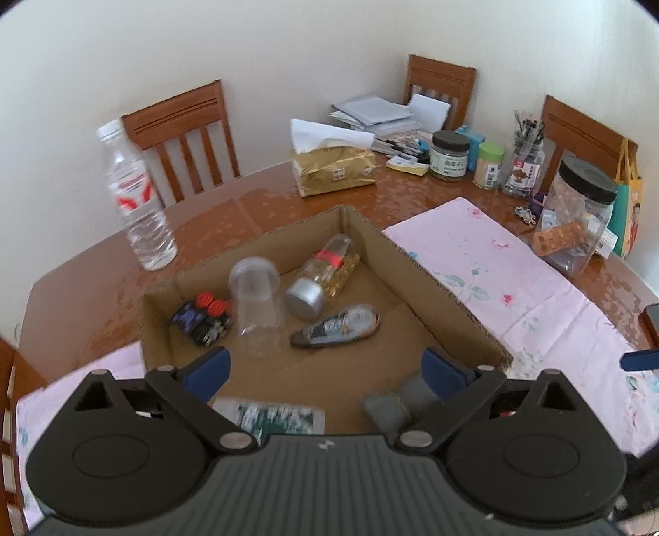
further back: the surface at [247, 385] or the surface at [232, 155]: the surface at [232, 155]
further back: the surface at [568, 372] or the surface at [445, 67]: the surface at [445, 67]
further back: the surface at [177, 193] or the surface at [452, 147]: the surface at [177, 193]
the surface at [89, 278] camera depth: 40.8 cm
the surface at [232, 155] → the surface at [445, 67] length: 98.4 cm
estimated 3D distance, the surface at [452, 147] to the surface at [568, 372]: 39.7 cm
